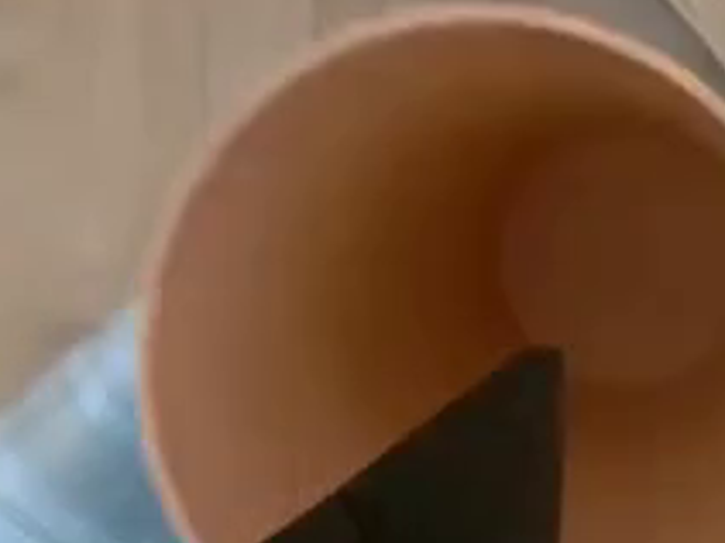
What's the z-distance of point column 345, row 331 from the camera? Around 0.158 m
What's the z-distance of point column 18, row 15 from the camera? Around 0.320 m
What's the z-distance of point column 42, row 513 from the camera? Around 0.292 m
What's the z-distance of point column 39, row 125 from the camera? Around 0.322 m
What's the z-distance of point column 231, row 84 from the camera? Around 0.302 m
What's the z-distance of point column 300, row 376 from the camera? Around 0.147 m
